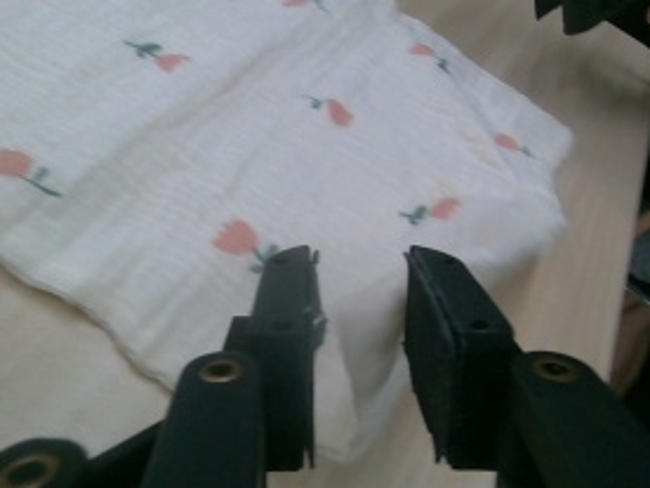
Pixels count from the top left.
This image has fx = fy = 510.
The surface at (118, 472) lies at roughly sixty millimetres from the camera.
Ranking the surface at (559, 12) and the surface at (571, 300) by depth, the farther comes out as the surface at (559, 12).
The camera sees the surface at (363, 144) at a depth of two hundred forty-seven millimetres.
